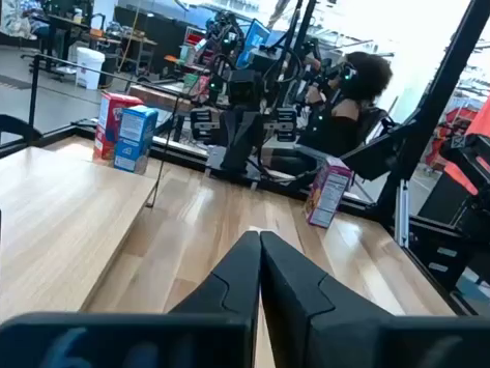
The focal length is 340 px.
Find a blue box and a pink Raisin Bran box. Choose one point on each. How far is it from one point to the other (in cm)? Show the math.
Blue box: pixel (139, 115), depth ≈ 58.1 cm
Pink Raisin Bran box: pixel (335, 175), depth ≈ 61.5 cm
Offset across the image ≈ 36.5 cm
Depth offset = 61.5 - 58.1 = 3.4 cm
Total distance = √(offset across the image² + depth offset²) = √(36.5² + 3.4²) = 36.7 cm
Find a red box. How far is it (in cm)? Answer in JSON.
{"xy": [116, 102], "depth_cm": 62.8}
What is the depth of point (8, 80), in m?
4.124
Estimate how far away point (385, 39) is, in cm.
368.9
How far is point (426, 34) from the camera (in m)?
3.580
